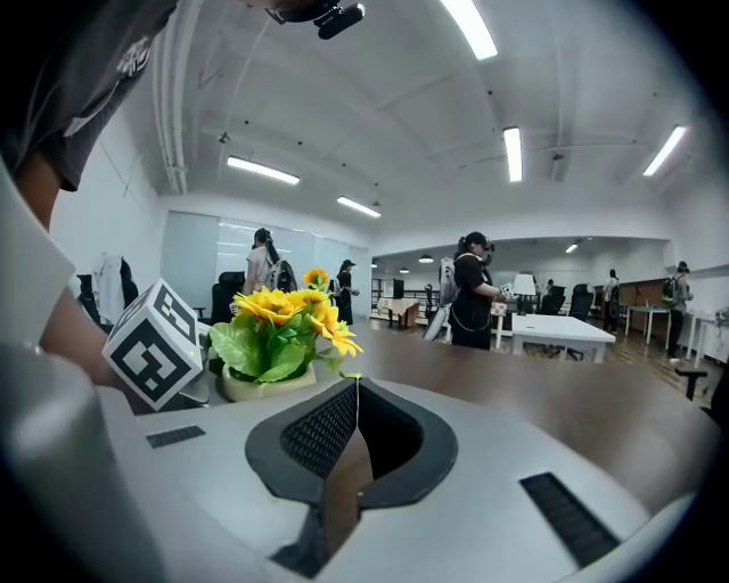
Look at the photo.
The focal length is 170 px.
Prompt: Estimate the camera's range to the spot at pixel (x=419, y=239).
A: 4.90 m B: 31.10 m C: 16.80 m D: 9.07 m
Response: A

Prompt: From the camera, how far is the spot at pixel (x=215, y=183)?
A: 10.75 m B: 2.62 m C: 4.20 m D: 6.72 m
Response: B

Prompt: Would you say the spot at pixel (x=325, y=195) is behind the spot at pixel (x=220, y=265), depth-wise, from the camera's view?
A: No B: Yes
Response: B

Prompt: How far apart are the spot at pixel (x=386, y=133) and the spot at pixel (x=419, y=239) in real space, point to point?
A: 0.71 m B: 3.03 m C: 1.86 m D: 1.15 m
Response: B

